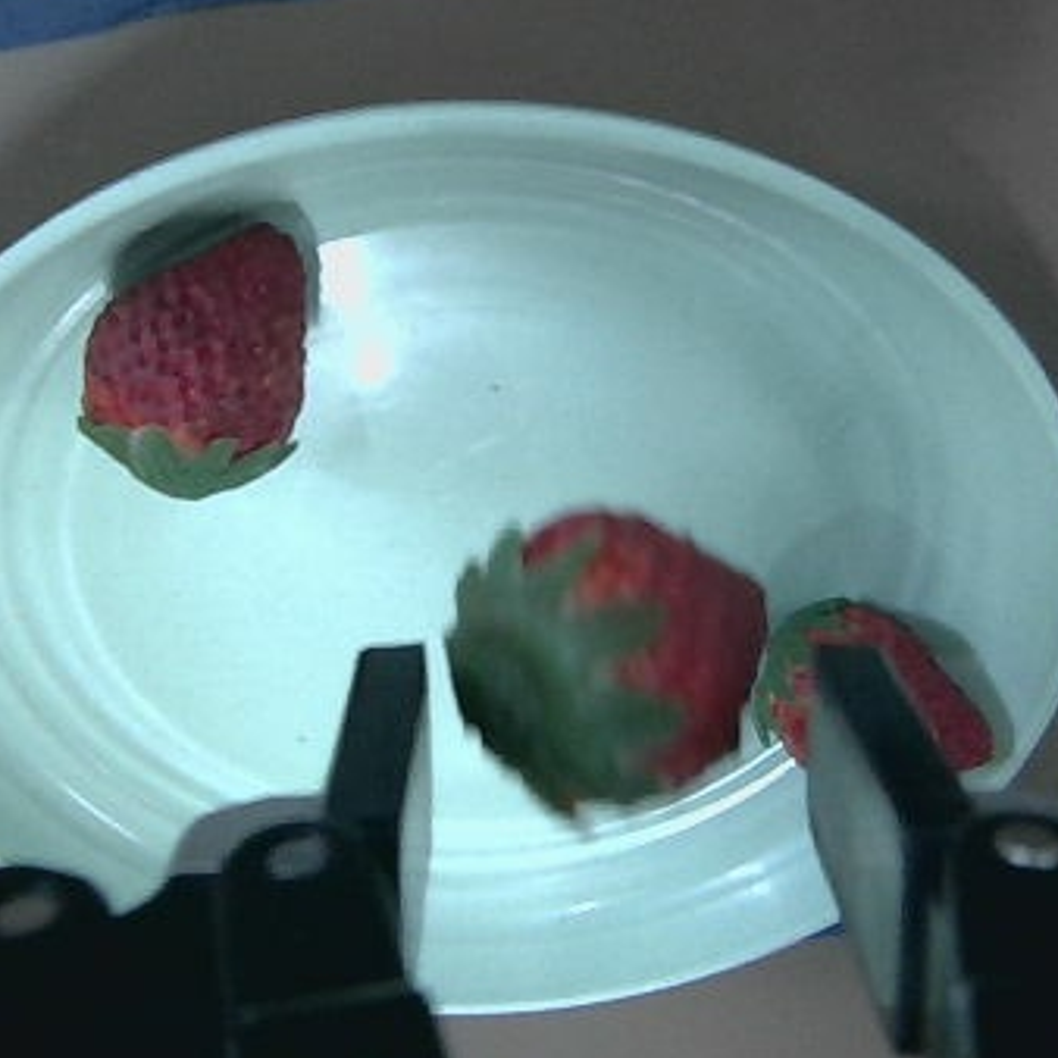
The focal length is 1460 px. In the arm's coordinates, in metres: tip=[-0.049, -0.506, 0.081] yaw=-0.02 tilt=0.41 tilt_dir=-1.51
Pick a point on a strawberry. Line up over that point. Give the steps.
Strawberry: at (602, 646)
Where the gripper would land: (584, 337)
Error right in the image ≈ -0.002 m
Error up in the image ≈ 0.018 m (measured in the arm's xy plane; from this camera angle, the point appears below the landing spot)
Image right, in the arm's axes = (cos(yaw), sin(yaw)) = (cos(-0.02), sin(-0.02)) = (1.000, -0.020)
Image up, in the arm's axes = (-sin(yaw), cos(yaw)) = (0.020, 1.000)
Move = error right · image right + error up · image up = -0.002 · (1.000, -0.020) + 0.018 · (0.020, 1.000) = (-0.002, 0.018) m
Target = tip + move = (-0.049, -0.506) + (-0.002, 0.018) = (-0.051, -0.488) m
Length of the move = √((-0.002)² + 0.018²) = 0.018 m
Lined up before moving (within 0.02 m)? 0.018 < 0.02, so yes
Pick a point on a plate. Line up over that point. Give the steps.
Plate: at (580, 308)
Where the gripper would land: (584, 337)
Error right in the image ≈ 0.000 m
Error up in the image ≈ 0.005 m
Image right, in the arm's axes = (cos(yaw), sin(yaw)) = (cos(-0.02), sin(-0.02)) = (1.000, -0.020)
Image up, in the arm's axes = (-sin(yaw), cos(yaw)) = (0.020, 1.000)
Move = error right · image right + error up · image up = 0.000 · (1.000, -0.020) + 0.005 · (0.020, 1.000) = (0.000, 0.005) m
Target = tip + move = (-0.049, -0.506) + (0.000, 0.005) = (-0.049, -0.501) m
Length of the move = √(0.000² + 0.005²) = 0.005 m
Lined up before moving (within 0.02 m)? 0.005 < 0.02, so yes
